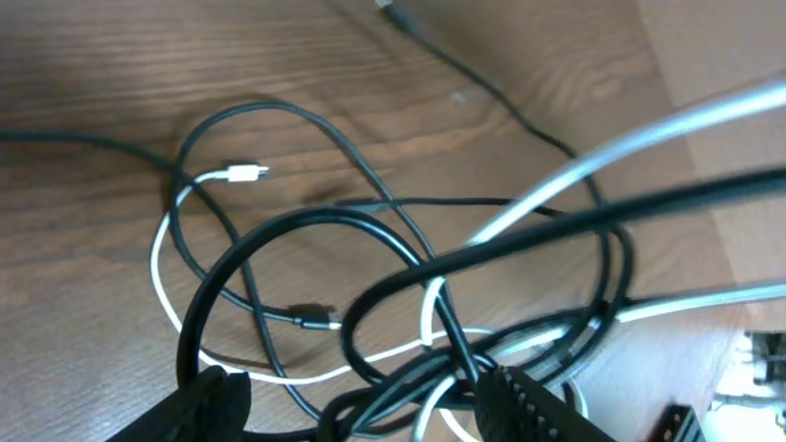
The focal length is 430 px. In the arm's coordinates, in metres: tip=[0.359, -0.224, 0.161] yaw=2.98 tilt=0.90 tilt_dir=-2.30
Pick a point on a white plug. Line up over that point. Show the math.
White plug: at (244, 173)
Spot straight below the gripper: (183, 368)
Offset right in the picture ≈ 0.022 m
Offset up in the picture ≈ 0.115 m
Picture right, in the arm's axes = (cos(yaw), sin(yaw)) = (cos(2.98), sin(2.98)) = (-0.987, 0.161)
Picture up, in the arm's axes = (-sin(yaw), cos(yaw)) = (-0.161, -0.987)
Move = offset right × picture right + offset up × picture up = 0.022 × (-0.987, 0.161) + 0.115 × (-0.161, -0.987) = (-0.040, -0.110) m
Goal = tip + move = (0.359, -0.224) + (-0.040, -0.110) = (0.319, -0.334) m
Distance to move = √((-0.040)² + (-0.110)²) = 0.117 m
Already lined up (within 0.02 m)? 0.117 ≥ 0.02, so no
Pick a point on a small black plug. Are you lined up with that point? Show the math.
Small black plug: at (315, 316)
Spot straight below the gripper: (183, 368)
Offset right in the picture ≈ 0.074 m
Offset up in the picture ≈ 0.031 m
Picture right, in the arm's axes = (cos(yaw), sin(yaw)) = (cos(2.98), sin(2.98)) = (-0.987, 0.161)
Picture up, in the arm's axes = (-sin(yaw), cos(yaw)) = (-0.161, -0.987)
Move = offset right × picture right + offset up × picture up = 0.074 × (-0.987, 0.161) + 0.031 × (-0.161, -0.987) = (-0.078, -0.019) m
Goal = tip + move = (0.359, -0.224) + (-0.078, -0.019) = (0.281, -0.243) m
Distance to move = √((-0.078)² + (-0.019)²) = 0.080 m
Lined up (within 0.02 m)? 0.080 ≥ 0.02, so no
